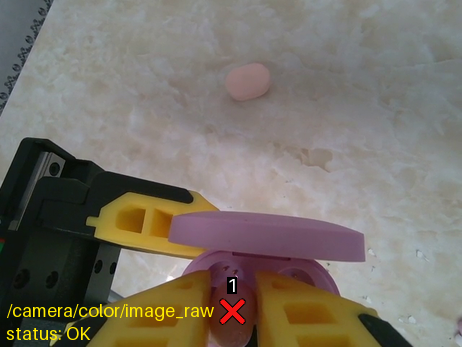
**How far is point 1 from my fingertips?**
1.1 centimeters

